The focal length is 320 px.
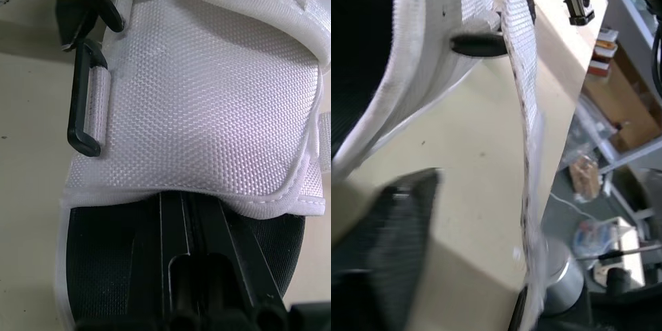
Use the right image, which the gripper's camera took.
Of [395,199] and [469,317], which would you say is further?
[469,317]

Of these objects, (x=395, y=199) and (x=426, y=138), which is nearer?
(x=395, y=199)

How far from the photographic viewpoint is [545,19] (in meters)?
0.29

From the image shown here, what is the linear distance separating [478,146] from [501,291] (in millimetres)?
63

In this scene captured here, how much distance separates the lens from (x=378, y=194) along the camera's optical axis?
7.5 cm

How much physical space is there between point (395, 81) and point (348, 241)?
32mm

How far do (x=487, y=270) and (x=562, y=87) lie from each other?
18.2 centimetres

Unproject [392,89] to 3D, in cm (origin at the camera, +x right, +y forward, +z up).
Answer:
(-2.1, 6.3, 1.5)

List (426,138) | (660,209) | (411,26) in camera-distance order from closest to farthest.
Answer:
(411,26) < (660,209) < (426,138)

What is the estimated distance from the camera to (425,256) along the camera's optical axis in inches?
3.29

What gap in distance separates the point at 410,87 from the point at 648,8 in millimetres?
248

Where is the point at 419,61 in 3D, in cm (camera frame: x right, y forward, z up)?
(-1.6, 6.5, 2.2)

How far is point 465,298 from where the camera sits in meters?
0.11

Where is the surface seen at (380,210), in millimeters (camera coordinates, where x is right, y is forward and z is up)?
(-25, 69, -10)

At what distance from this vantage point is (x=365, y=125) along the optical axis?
68mm

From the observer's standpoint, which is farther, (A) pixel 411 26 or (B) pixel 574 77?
(B) pixel 574 77

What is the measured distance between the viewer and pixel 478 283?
11.4 cm

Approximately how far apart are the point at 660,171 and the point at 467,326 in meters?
0.08

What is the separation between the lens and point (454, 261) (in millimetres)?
110

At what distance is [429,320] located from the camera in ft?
0.30

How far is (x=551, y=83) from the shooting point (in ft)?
0.81

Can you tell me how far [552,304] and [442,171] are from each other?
27.1 cm

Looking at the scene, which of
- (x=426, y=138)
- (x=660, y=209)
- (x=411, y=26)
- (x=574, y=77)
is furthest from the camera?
(x=574, y=77)
